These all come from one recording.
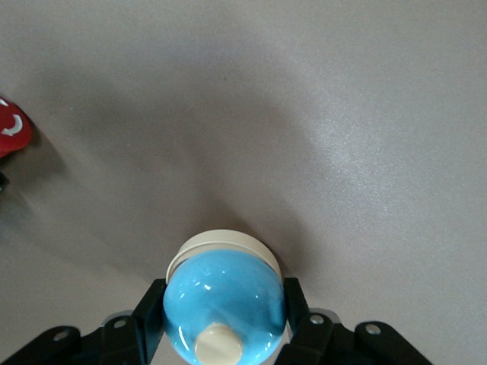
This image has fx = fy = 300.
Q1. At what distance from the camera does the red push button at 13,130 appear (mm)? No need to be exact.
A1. 138

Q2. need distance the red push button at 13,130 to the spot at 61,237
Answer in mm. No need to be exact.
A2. 62

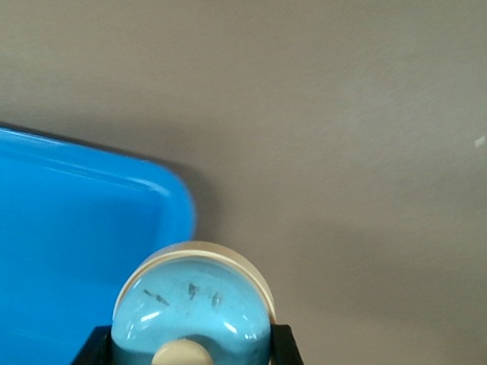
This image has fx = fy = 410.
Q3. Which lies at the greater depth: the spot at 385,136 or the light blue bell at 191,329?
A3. spot at 385,136

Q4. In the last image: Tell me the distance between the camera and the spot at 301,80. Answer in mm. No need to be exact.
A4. 278

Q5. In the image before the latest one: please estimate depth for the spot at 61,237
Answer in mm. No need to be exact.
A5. 165

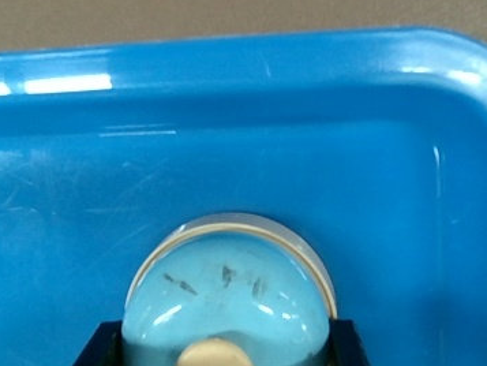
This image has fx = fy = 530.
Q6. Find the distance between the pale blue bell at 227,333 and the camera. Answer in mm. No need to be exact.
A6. 132

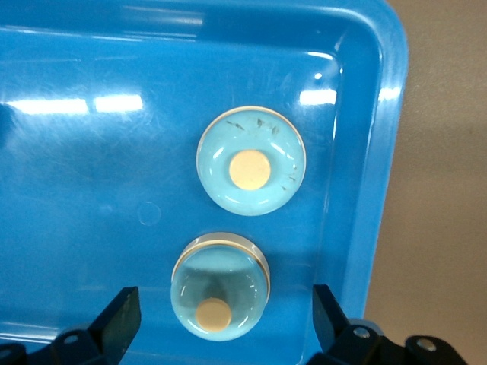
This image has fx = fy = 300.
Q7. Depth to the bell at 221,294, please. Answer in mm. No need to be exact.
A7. 162

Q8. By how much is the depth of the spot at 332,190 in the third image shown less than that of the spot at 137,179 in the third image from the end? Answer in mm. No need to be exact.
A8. 92

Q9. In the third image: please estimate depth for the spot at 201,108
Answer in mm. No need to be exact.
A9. 149

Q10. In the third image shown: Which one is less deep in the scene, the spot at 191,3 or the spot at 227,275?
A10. spot at 227,275

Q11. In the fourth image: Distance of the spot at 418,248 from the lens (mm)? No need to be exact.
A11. 193

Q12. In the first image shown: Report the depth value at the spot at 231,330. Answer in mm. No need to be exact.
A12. 117

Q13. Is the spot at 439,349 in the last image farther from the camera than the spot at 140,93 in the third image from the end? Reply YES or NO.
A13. NO

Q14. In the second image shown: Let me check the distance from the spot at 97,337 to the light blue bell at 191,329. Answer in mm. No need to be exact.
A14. 38

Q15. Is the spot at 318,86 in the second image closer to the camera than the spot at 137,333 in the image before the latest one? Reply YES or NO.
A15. NO

